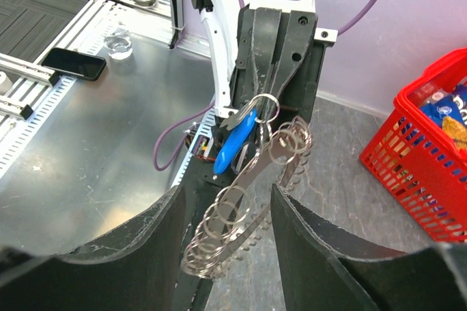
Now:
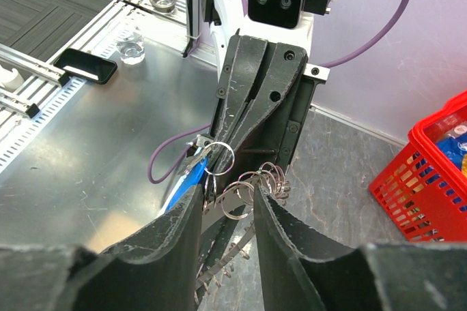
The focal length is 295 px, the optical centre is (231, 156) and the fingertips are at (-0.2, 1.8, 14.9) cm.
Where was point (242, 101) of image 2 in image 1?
[268, 63]
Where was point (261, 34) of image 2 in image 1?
[272, 6]
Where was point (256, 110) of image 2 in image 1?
[283, 70]
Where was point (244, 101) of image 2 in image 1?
[270, 63]
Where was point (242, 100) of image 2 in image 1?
[268, 63]
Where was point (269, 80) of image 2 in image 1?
[288, 43]
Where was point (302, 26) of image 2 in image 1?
out of view
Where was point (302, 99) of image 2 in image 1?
[314, 62]
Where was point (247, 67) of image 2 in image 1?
[267, 34]
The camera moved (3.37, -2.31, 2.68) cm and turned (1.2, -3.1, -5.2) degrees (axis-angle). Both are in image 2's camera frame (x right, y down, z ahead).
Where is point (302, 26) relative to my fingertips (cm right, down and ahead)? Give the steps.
Match in image 1: out of view, so can't triangulate
Depth: about 22.7 cm
Right of the camera = (x - centre x) * depth / focal length = (302 - 231) * 22.7 / 295 = 5.5 cm
Down from the camera = (y - centre y) * depth / focal length = (26 - 156) * 22.7 / 295 = -10.0 cm
Offset = (right, down, depth) - fingertips = (5.5, -10.0, 22.7) - (-0.2, 1.8, 14.9) = (5.7, -11.8, 7.8) cm
Between the fingers? no
